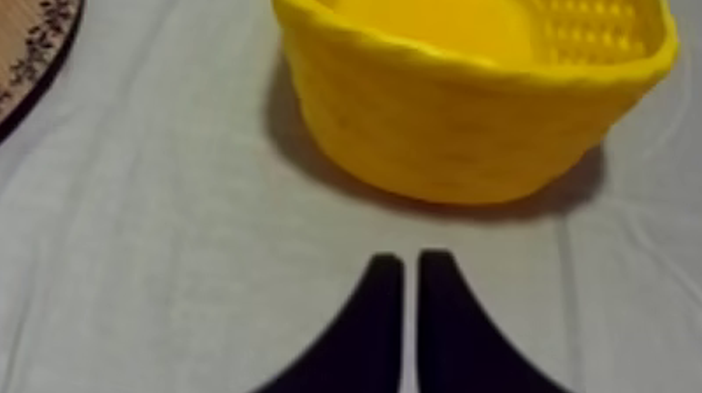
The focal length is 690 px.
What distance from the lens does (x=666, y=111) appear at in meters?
0.396

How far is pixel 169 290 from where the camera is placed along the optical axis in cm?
28.1

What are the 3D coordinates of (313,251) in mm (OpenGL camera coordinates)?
(-17, -25, -303)

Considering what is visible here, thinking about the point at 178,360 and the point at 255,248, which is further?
the point at 255,248

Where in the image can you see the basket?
[472, 28]

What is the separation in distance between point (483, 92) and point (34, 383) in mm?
210

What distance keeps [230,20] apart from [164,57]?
0.048m

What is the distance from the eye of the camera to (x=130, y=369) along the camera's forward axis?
25.8 cm

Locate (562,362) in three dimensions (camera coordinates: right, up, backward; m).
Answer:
(0.092, -0.074, -0.285)

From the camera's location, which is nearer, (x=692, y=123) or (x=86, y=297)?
(x=86, y=297)

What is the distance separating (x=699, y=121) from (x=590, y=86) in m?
0.202

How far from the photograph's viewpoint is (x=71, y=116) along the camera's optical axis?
0.328 m

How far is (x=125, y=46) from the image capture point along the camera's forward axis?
0.362 m

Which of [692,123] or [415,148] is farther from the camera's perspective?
[692,123]

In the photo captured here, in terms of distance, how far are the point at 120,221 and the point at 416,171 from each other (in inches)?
5.35

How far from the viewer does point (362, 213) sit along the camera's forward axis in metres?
0.320

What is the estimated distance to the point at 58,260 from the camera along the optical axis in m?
0.280

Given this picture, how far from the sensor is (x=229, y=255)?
0.296m
